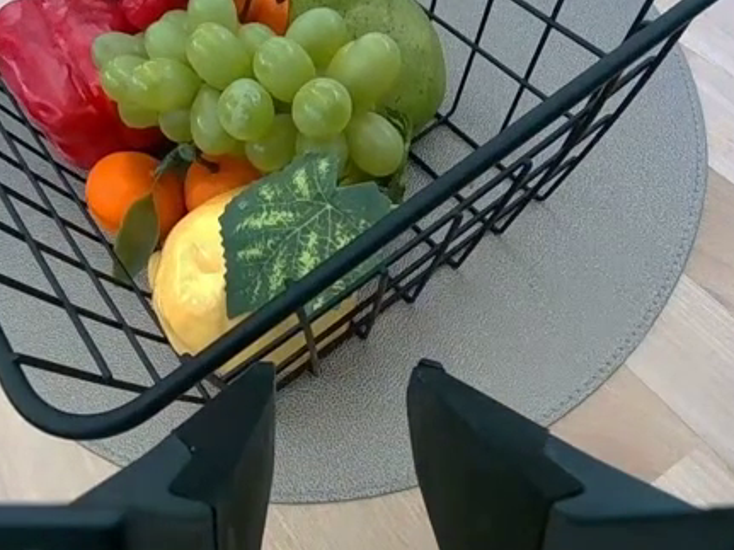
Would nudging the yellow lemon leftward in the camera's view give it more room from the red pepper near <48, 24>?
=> no
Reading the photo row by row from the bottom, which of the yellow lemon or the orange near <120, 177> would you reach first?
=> the yellow lemon
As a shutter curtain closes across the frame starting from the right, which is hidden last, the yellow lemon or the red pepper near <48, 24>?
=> the red pepper
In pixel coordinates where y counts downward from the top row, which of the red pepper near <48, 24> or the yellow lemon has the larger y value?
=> the yellow lemon
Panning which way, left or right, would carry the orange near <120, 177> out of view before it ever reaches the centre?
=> right
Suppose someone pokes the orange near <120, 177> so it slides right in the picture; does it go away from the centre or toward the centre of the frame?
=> toward the centre
